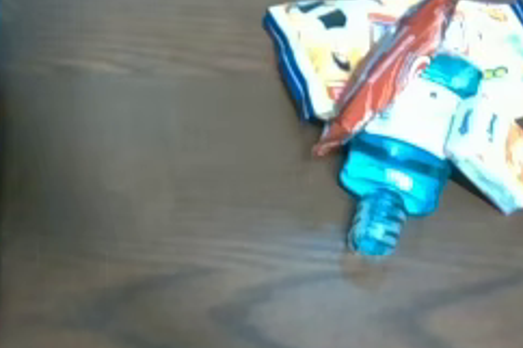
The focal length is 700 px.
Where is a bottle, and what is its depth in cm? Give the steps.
Pixel: (394, 176)
Opposite edges: (355, 137), (450, 168)
Apparent size = √((450 − 355)² + (168 − 137)²) = 100 px
True size ≈ 6.7 cm
Distance from the camera = focal length × true size ÷ apparent size = 700 × 6.7 ÷ 100 = 46.9 cm
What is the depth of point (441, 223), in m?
0.49
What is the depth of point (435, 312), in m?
0.46
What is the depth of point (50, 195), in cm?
50.0
